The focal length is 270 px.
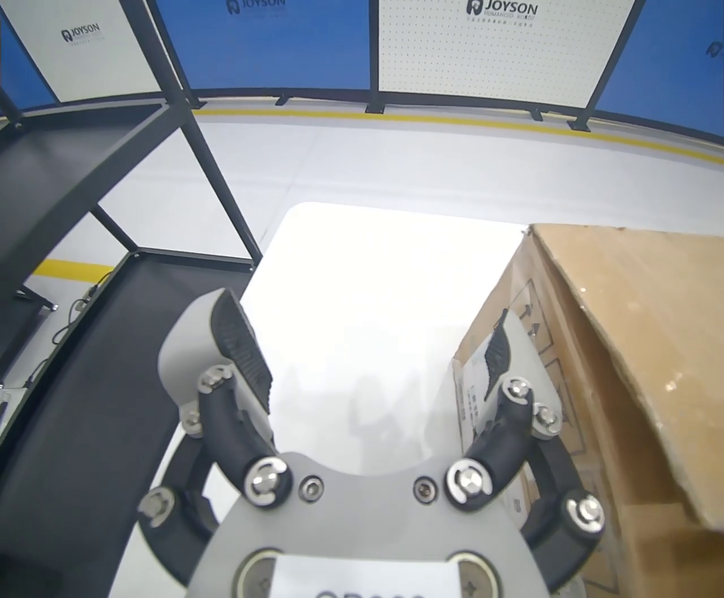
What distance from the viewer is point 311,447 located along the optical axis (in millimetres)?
221

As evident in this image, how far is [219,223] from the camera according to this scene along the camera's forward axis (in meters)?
1.319

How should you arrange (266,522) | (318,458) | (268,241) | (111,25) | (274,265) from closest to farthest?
(266,522)
(318,458)
(274,265)
(268,241)
(111,25)

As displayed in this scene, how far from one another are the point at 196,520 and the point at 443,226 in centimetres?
35.9

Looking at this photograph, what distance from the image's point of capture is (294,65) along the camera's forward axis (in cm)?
184.6

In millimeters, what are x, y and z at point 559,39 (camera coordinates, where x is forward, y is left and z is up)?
(1428, -1121, 1532)

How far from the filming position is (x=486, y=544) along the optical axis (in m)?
0.049

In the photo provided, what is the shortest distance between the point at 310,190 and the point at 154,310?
108.8cm

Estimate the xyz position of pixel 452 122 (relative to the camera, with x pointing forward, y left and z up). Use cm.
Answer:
(182.1, -56.9, 121.6)

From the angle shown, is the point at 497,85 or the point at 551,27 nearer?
the point at 551,27

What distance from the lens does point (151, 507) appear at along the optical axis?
61mm

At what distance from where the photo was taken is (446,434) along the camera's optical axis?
225mm

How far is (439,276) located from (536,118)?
7.380 feet

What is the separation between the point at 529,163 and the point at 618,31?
937 mm

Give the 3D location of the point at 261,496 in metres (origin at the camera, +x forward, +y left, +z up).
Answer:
(0.055, 0.023, -0.042)

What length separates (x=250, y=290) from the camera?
0.310 metres

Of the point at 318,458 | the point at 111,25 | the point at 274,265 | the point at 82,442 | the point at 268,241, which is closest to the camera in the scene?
the point at 318,458

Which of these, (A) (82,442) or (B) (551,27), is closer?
(A) (82,442)

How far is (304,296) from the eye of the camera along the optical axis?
30.4 cm

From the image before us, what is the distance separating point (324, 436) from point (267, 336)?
0.115m

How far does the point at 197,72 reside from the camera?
1.974 metres

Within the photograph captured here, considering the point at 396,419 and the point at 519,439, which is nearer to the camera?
the point at 519,439

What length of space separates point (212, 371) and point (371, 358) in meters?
0.194
